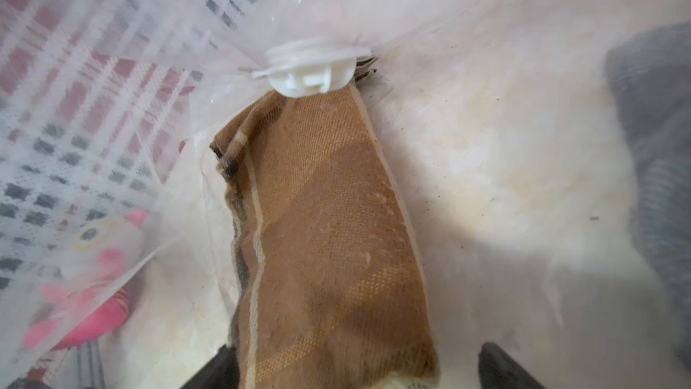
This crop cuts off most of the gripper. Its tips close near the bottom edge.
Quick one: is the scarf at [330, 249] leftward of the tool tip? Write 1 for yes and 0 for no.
1

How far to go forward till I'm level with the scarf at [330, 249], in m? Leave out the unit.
0.070

